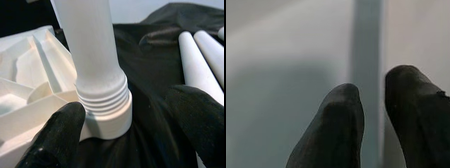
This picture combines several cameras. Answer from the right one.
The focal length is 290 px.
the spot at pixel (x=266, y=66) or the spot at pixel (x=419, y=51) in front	spot at pixel (x=419, y=51)
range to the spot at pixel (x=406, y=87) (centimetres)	8.4
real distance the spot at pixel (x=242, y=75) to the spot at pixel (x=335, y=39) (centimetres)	5.2
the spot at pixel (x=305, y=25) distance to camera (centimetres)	15.0
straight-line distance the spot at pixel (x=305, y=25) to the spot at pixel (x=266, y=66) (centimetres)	2.9
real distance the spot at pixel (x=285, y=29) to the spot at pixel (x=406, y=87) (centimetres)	8.8
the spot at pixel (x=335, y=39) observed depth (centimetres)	14.3
